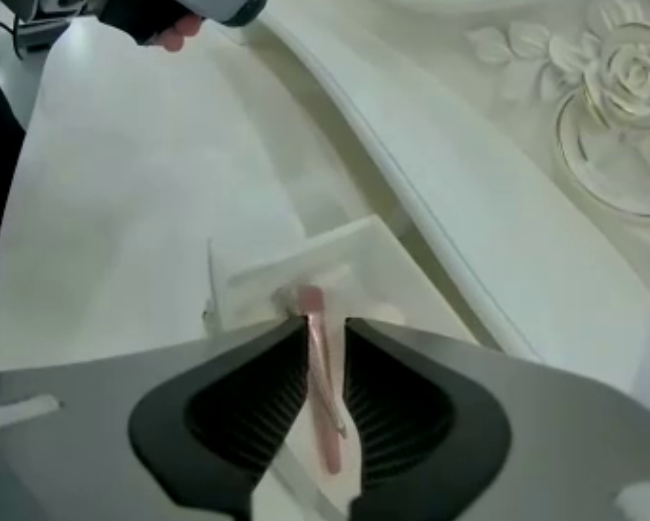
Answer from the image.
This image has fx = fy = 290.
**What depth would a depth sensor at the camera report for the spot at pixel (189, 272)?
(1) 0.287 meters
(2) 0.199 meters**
(2)

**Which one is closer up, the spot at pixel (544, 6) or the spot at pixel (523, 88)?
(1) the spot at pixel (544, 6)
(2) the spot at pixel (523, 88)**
(1)

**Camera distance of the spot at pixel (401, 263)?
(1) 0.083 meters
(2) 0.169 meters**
(2)

